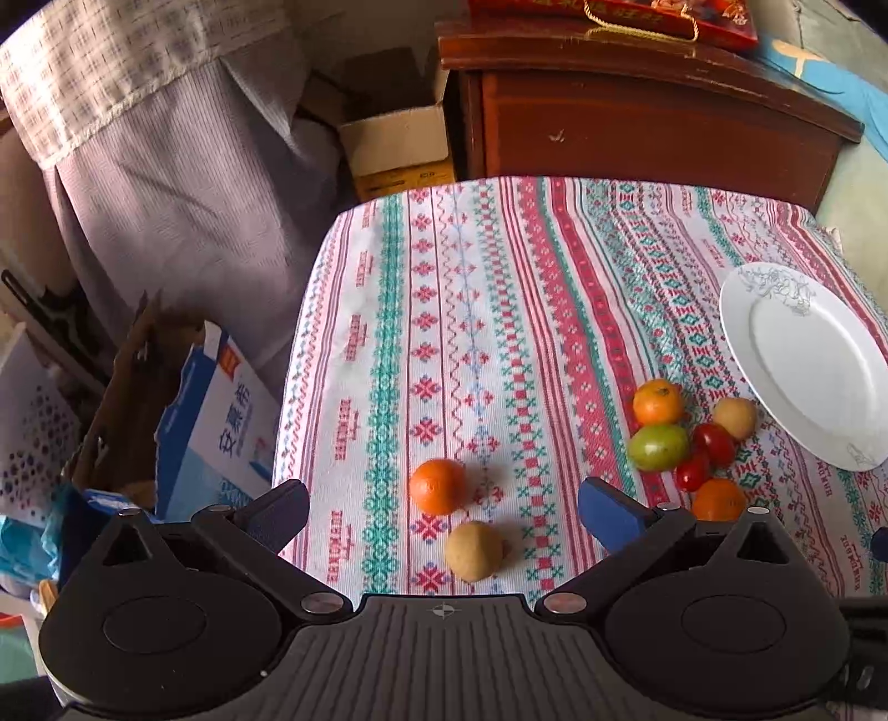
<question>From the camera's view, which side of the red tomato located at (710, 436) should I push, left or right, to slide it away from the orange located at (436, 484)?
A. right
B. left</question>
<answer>B</answer>
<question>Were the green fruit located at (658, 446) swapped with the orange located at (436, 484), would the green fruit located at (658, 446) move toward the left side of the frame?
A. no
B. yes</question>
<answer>B</answer>
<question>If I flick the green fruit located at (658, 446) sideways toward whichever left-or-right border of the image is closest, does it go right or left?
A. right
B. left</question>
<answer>A</answer>
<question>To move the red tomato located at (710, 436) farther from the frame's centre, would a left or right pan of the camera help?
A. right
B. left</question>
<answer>B</answer>
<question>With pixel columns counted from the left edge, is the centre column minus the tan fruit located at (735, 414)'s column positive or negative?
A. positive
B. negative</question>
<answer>B</answer>
